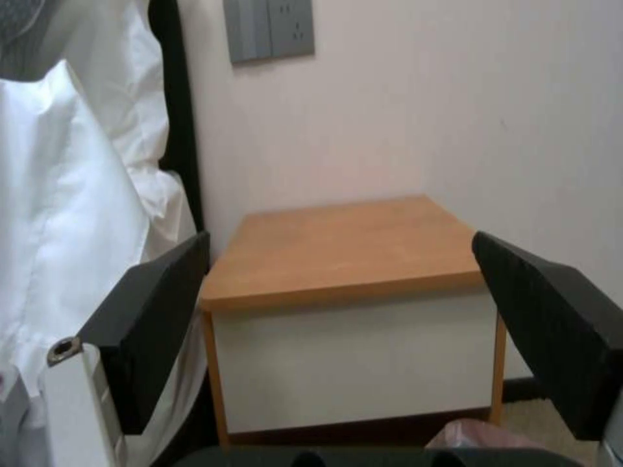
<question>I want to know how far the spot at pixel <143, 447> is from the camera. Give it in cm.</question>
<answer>Approx. 36.0 centimeters</answer>
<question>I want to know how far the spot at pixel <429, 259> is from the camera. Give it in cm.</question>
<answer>Approx. 40.6 centimeters</answer>
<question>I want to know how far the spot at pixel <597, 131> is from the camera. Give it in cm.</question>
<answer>Approx. 67.8 centimeters</answer>
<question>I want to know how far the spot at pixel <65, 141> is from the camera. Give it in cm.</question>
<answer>Approx. 13.3 centimeters</answer>
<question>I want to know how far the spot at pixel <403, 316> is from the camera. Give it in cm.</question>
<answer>Approx. 39.6 centimeters</answer>
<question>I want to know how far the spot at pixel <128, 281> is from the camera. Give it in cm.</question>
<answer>Approx. 8.8 centimeters</answer>
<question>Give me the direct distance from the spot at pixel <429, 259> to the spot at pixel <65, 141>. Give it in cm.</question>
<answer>Approx. 37.7 centimeters</answer>
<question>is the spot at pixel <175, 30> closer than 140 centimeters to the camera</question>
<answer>Yes</answer>
